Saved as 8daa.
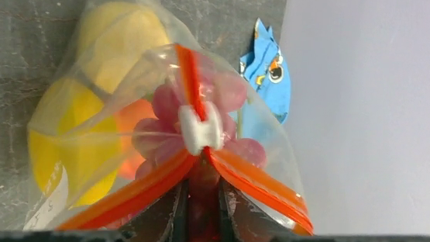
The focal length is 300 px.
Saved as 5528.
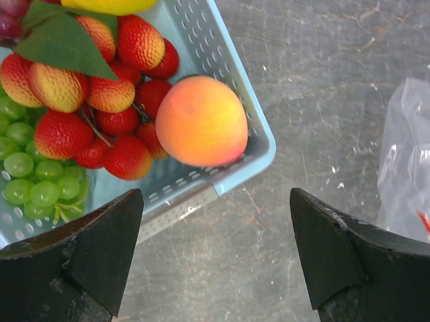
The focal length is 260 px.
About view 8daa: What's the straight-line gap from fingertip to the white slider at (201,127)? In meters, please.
0.042 meters
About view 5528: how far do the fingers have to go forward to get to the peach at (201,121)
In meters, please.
0.066 meters
